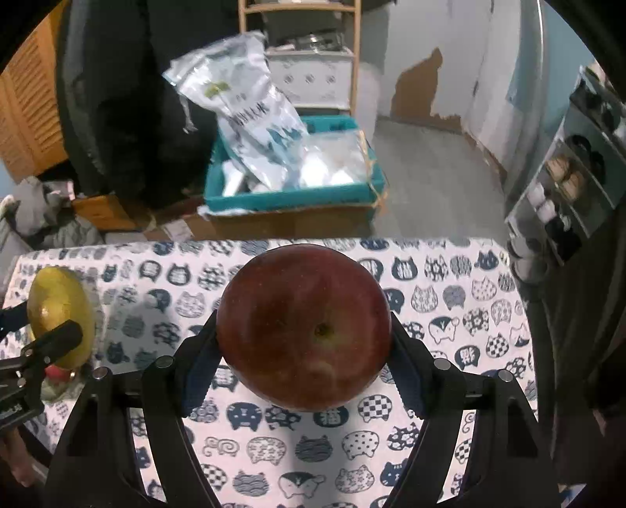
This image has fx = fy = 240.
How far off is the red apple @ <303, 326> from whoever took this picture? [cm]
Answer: Approximately 8.1 cm.
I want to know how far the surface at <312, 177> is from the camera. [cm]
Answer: Roughly 45.0 cm from the viewpoint.
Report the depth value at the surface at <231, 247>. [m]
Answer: 0.318 m or so.
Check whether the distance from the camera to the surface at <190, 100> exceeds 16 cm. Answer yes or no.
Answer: yes
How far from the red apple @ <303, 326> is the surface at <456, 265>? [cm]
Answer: My estimate is 31.2 cm.
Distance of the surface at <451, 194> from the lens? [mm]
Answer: I'd say 952 mm.
